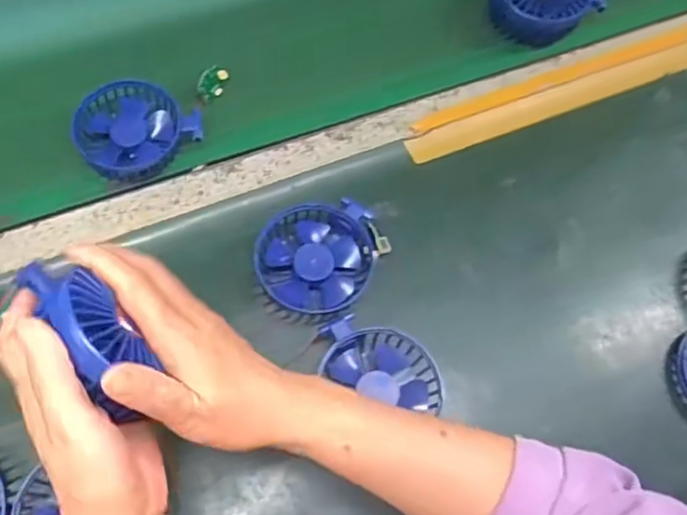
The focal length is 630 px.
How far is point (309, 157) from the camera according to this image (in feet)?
1.78

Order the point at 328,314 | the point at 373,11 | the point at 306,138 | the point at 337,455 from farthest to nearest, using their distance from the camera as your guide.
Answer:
the point at 373,11 > the point at 306,138 > the point at 328,314 > the point at 337,455

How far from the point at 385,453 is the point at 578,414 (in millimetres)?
234

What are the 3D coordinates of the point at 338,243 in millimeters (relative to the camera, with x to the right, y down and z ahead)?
(-7, -11, 501)

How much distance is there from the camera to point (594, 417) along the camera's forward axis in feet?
1.71

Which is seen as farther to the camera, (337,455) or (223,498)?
(223,498)

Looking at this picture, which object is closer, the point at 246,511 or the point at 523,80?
the point at 246,511

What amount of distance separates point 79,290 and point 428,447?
214 millimetres

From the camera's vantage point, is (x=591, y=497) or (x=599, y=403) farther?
(x=599, y=403)

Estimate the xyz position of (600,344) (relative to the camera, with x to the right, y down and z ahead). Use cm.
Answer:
(20.5, 7.1, 53.4)

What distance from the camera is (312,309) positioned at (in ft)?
1.58

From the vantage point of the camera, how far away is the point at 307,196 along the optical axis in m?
0.53

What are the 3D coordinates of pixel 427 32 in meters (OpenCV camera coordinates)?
(0.076, -0.216, 0.615)

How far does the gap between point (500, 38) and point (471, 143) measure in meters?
0.12

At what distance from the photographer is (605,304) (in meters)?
0.54

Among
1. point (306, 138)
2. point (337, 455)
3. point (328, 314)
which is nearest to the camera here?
point (337, 455)

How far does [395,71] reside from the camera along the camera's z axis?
639mm

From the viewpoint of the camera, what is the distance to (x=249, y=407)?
1.088ft

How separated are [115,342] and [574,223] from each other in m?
0.40

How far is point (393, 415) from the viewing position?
37.2 centimetres

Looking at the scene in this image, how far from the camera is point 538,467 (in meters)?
0.39

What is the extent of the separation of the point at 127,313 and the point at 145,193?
20.5cm

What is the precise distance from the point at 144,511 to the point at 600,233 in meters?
0.42
